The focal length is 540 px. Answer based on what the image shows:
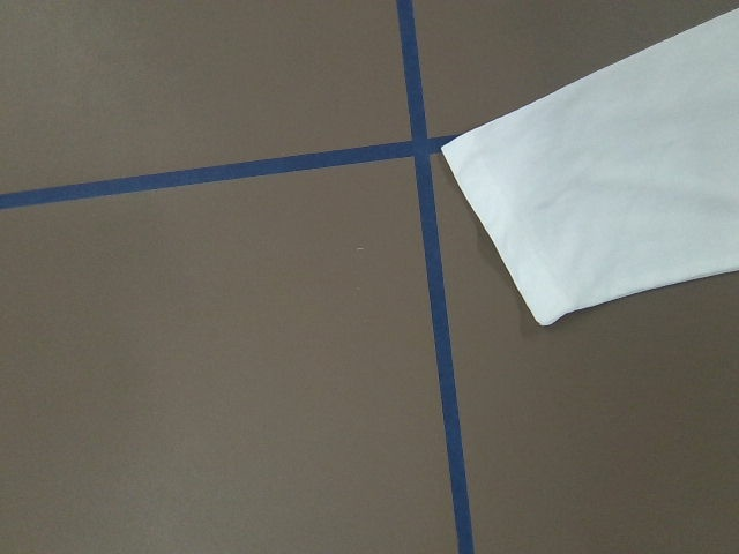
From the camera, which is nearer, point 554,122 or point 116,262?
point 554,122

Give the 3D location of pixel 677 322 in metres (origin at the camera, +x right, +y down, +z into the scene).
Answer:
(0.189, 0.026, 0.331)

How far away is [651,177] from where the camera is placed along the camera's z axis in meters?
0.328

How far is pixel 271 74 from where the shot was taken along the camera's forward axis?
1.127ft

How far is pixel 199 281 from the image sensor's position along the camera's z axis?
1.149 feet

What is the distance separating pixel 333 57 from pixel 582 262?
0.203 metres

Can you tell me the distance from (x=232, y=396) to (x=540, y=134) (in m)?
0.257

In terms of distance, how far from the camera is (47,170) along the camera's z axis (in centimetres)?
35.5

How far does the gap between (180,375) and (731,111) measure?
383mm

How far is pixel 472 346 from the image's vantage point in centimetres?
34.0

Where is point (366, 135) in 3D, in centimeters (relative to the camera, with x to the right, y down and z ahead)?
(-0.2, -9.2, 34.1)

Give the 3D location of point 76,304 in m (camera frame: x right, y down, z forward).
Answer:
(-0.195, 0.016, 0.357)

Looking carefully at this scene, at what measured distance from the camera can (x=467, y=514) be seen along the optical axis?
34.2 centimetres

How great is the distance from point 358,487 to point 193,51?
30.1 cm

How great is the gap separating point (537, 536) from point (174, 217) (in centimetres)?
30.9

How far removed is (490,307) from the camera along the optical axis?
0.338m

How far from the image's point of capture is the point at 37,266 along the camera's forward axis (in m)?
0.358

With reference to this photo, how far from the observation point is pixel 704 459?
332mm

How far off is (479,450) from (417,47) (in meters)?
0.258

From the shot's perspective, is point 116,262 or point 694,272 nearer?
point 694,272
